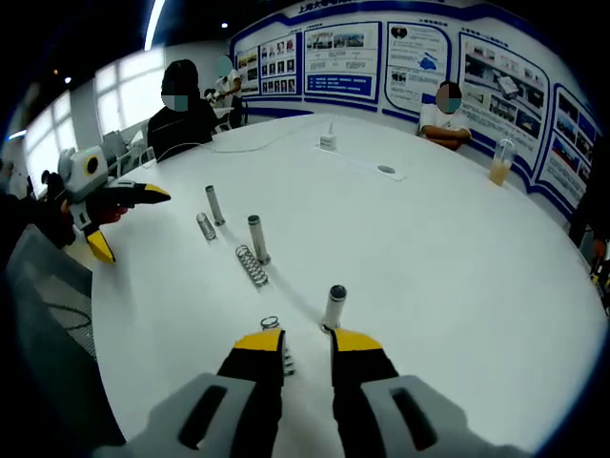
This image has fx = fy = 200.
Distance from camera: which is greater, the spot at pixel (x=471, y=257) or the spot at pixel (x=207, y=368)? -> The spot at pixel (x=471, y=257).
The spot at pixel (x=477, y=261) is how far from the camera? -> 208 mm.
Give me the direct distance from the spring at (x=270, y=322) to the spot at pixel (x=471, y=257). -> 273 mm.
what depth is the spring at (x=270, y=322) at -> 161 mm.
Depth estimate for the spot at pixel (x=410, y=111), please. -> 1565 mm.
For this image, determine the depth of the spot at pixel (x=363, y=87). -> 1754 mm.
